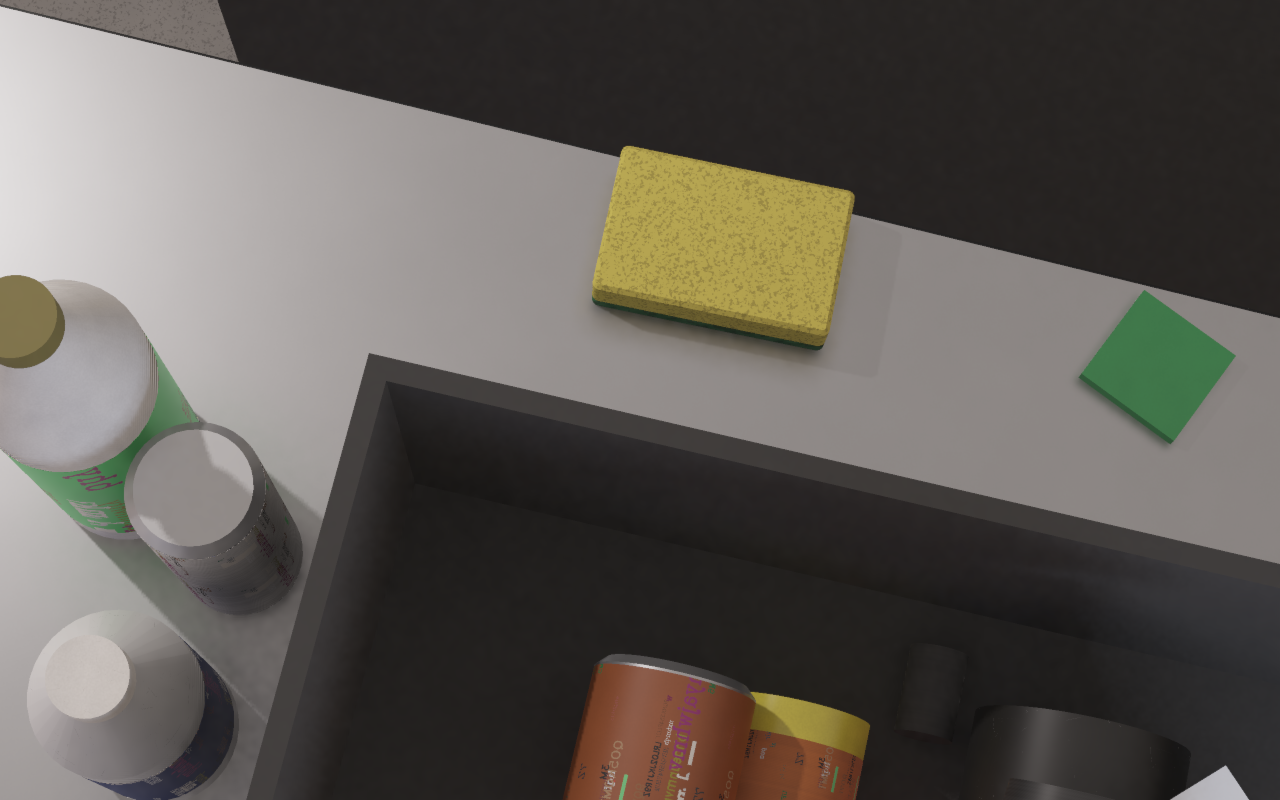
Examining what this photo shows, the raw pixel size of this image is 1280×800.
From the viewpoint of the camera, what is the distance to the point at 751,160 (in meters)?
1.717

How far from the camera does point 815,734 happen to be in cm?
88.2

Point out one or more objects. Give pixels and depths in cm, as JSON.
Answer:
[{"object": "tile", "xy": [1157, 367], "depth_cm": 98.7}, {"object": "bottle", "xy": [80, 395], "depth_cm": 79.5}]

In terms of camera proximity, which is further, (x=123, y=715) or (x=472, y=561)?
(x=472, y=561)

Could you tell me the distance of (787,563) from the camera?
94.7 cm

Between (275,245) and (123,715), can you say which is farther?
(275,245)

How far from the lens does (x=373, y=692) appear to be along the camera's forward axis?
940 mm

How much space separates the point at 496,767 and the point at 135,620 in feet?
0.589

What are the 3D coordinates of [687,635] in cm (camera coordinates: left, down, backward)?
(-2.0, 10.2, -95.2)

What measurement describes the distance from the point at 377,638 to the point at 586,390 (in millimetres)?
143

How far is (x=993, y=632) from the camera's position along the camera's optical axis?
3.139 ft

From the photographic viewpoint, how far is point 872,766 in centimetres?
94.0

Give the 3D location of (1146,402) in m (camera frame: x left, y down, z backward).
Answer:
(-0.226, 0.001, -0.983)

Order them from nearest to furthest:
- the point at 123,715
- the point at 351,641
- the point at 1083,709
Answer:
the point at 123,715 < the point at 351,641 < the point at 1083,709

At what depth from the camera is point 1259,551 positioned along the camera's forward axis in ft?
3.193

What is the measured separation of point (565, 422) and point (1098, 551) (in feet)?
0.656

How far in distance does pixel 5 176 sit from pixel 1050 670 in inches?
20.28

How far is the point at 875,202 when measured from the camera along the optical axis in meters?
1.738
